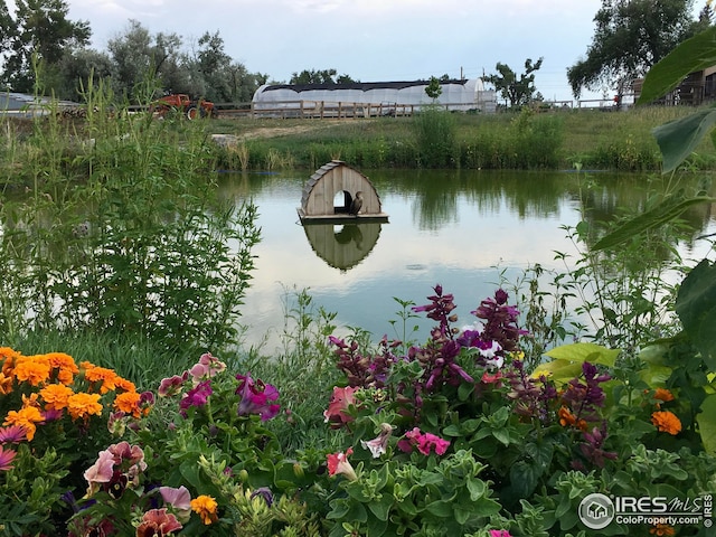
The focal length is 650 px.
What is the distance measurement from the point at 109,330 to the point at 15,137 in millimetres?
1171

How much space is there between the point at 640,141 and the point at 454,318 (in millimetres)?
14068

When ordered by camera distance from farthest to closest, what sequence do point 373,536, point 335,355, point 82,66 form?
point 82,66, point 335,355, point 373,536

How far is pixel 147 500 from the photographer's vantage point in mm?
1409

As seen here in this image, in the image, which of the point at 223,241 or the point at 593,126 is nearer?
the point at 223,241

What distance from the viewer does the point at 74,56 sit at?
35.5 metres

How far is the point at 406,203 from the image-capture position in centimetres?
984

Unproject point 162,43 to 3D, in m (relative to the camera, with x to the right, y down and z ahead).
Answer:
(-11.16, -12.89, 37.44)

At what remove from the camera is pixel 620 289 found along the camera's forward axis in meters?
3.35

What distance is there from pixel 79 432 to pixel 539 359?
2122 mm

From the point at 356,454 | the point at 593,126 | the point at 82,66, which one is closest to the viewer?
the point at 356,454

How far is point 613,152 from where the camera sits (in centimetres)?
1391

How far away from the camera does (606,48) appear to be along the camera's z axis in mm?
36531

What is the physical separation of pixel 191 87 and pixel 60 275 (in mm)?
35583

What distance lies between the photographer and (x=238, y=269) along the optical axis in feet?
11.1

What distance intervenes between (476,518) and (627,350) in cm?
181

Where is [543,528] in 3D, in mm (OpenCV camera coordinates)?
(312, 439, 1104)

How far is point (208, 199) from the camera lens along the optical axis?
3.17 metres

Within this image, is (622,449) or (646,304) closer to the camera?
(622,449)

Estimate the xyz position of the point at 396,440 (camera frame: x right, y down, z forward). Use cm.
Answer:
(8, 35, 132)

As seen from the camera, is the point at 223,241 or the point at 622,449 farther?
the point at 223,241

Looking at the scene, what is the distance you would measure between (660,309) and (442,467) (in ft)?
8.87

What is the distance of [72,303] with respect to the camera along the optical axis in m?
3.10
